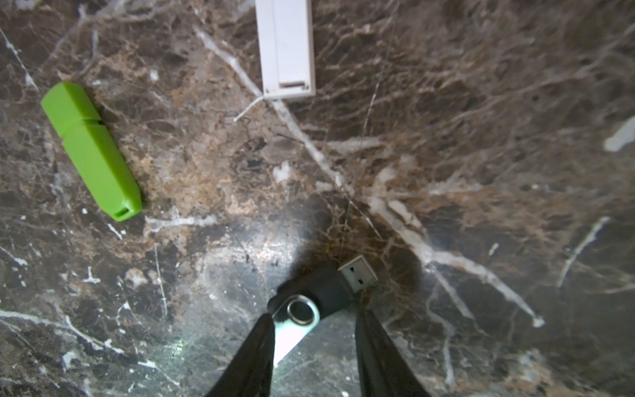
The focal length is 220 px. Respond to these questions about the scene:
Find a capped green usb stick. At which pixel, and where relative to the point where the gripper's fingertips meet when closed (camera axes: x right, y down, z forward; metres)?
(92, 151), offset (-0.103, -0.070, 0.006)

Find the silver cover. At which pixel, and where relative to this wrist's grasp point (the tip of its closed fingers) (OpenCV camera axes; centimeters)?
[292, 335], offset (-1.1, 0.6, 0.2)

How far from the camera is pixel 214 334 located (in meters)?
0.12

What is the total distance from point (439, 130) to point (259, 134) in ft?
0.23

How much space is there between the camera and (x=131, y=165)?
11.0cm

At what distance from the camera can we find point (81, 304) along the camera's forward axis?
0.470 feet

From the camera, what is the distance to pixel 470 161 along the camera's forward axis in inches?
3.12

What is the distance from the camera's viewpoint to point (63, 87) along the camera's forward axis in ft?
0.32

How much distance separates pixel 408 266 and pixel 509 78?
70 millimetres

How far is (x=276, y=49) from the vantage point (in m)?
0.08

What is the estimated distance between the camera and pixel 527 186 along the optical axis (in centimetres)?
7.7

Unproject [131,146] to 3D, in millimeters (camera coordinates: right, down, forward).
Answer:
(-90, -23, 107)

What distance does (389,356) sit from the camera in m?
0.07

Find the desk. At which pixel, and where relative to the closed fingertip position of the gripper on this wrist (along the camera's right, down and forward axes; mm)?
[481,137], offset (57, -70, -18)

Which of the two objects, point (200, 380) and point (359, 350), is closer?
point (359, 350)

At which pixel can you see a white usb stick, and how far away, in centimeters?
[287, 47], 7.5 centimeters

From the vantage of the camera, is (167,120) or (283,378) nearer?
(167,120)

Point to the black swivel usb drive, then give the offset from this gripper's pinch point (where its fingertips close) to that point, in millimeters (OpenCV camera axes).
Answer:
(326,292), offset (4, -14, -3)

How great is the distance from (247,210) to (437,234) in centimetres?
8.1

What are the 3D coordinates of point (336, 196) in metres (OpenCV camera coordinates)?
(0.008, 0.000, 0.092)

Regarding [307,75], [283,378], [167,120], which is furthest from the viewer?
[283,378]

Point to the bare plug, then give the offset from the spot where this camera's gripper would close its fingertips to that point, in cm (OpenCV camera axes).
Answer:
(357, 273), offset (1.7, -2.0, 0.0)

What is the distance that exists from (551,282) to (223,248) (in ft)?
0.45
